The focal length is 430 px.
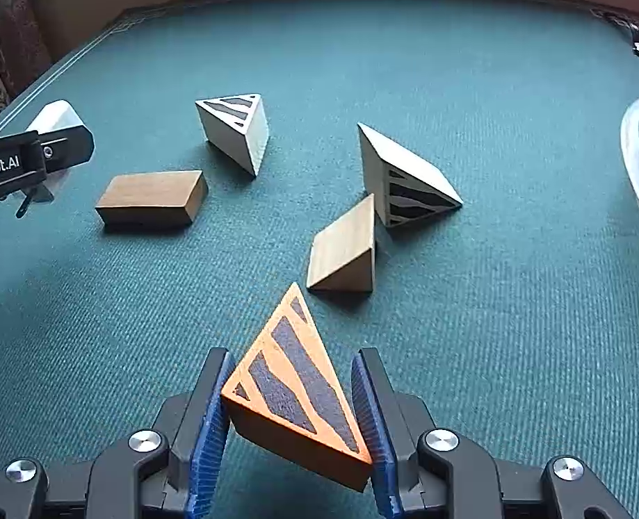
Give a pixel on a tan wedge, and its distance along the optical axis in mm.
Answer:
(344,246), 172 mm

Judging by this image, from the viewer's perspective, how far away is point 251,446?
141 millimetres

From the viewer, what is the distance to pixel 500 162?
0.717 ft

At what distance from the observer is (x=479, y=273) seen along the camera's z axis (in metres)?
0.176

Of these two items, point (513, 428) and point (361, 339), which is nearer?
point (513, 428)

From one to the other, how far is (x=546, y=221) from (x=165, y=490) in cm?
19.4

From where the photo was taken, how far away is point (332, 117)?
0.264 metres

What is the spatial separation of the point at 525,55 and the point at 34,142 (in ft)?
1.160

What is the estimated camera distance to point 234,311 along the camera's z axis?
7.03 inches

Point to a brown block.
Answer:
(153,199)

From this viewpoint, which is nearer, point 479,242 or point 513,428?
point 513,428

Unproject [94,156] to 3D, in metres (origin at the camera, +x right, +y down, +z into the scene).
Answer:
(-0.165, -0.075, 0.278)

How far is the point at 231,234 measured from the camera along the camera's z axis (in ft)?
0.682

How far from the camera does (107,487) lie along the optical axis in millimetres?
61

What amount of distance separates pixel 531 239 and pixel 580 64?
22.6 cm

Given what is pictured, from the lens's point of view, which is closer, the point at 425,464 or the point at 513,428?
the point at 425,464

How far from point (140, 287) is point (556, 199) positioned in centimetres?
21.4

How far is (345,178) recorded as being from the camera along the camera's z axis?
0.225m

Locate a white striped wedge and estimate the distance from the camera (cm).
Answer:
(236, 128), 21.4 cm

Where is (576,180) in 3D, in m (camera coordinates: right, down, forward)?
(0.143, -0.042, 0.204)
